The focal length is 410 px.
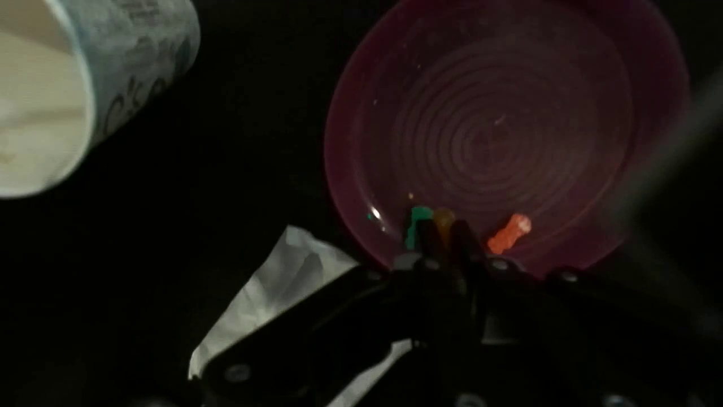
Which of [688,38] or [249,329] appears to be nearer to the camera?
[688,38]

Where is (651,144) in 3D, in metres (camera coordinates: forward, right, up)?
(0.227, 0.157, 0.033)

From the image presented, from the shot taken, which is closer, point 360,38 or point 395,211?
point 360,38

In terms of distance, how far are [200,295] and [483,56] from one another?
0.801 feet

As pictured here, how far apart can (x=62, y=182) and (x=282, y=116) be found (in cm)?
15.2

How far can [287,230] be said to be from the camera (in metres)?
0.264

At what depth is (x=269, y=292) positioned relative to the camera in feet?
0.929

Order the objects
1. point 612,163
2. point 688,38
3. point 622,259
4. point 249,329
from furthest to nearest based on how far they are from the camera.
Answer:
1. point 249,329
2. point 622,259
3. point 612,163
4. point 688,38

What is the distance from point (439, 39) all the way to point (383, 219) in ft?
0.358

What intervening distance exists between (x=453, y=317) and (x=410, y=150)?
155 mm

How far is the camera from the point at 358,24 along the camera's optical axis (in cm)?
21.1

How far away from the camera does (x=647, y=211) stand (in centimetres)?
24.8

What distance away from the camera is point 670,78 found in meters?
0.207

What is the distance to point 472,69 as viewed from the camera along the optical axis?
0.712ft

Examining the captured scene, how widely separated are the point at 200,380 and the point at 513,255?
226 millimetres

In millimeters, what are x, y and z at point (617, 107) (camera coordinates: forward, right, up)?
(222, 135, 52)

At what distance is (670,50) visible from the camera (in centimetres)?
19.8

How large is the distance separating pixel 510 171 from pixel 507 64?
2.39 inches

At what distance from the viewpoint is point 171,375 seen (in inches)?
13.38

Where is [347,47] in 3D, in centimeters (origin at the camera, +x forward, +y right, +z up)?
(21.7, -0.9, 8.3)

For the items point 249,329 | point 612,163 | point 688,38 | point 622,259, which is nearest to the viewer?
point 688,38

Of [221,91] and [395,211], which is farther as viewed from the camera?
[395,211]

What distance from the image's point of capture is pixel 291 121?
0.237 metres
